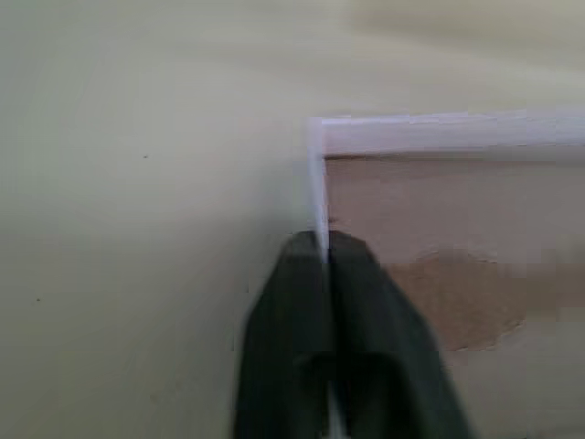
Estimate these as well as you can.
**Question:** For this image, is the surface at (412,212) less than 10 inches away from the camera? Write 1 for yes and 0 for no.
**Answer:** 1

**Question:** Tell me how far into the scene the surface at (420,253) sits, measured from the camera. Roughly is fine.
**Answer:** Roughly 4 inches.

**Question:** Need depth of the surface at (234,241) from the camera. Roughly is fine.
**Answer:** Roughly 4 inches.

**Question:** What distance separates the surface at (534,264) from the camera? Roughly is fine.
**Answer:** Roughly 4 inches.

